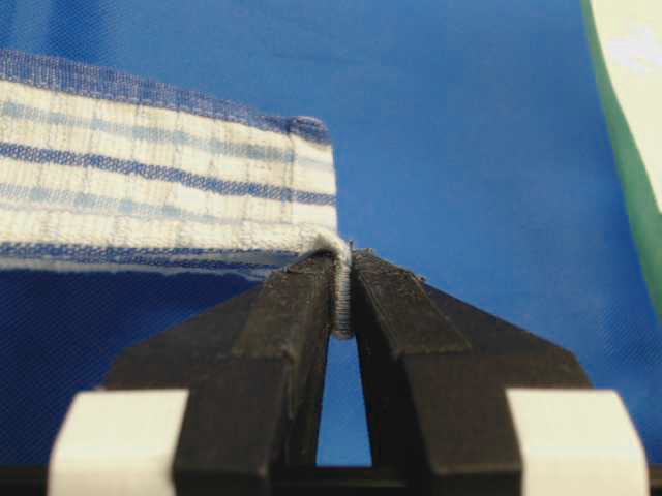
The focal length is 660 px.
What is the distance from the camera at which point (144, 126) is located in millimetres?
224

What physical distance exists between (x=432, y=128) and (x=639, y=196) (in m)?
0.102

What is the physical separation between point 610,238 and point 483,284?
0.073m

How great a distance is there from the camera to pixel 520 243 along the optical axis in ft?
0.880

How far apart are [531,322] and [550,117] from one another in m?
0.098

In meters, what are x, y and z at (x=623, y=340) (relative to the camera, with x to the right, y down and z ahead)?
(0.126, 0.040, 0.272)

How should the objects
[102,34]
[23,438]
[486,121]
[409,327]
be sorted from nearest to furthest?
[409,327] < [23,438] < [102,34] < [486,121]

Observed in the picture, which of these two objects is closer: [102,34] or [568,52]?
[102,34]

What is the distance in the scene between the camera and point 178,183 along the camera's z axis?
223 millimetres

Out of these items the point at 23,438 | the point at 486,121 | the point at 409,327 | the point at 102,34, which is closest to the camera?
the point at 409,327

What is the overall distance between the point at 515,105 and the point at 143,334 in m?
0.187

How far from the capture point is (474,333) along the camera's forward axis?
0.090m

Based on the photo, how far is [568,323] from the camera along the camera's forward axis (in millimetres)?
264

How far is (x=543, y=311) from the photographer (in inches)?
10.30

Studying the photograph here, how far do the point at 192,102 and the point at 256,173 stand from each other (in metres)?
0.034

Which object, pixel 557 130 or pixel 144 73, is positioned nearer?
pixel 144 73

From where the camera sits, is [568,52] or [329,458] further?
[568,52]

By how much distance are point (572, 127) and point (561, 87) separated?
0.067 ft

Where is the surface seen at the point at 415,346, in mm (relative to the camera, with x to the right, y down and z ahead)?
(12, 13, 85)

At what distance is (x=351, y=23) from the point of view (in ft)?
0.887

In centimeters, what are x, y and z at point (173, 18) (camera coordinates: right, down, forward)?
(-5.4, -8.3, 24.2)

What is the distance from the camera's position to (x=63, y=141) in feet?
0.699

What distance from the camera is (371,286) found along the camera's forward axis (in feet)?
0.400
